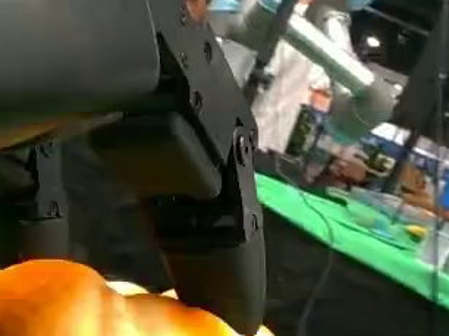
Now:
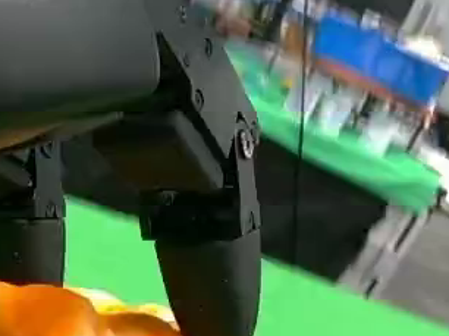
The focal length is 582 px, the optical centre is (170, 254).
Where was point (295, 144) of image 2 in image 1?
[429, 290]
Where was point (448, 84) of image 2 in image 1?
out of view
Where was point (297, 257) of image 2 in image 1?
out of view
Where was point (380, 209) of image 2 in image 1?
out of view
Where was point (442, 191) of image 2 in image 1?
out of view
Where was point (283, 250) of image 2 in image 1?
out of view
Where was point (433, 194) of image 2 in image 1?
out of view
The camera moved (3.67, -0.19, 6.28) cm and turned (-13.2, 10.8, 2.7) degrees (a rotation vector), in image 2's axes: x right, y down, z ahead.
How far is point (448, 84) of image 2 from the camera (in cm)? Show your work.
In image 1: out of view, so can't triangulate
Depth: about 110.4 cm
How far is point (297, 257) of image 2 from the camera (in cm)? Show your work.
In image 1: out of view, so can't triangulate
Depth: about 100.8 cm
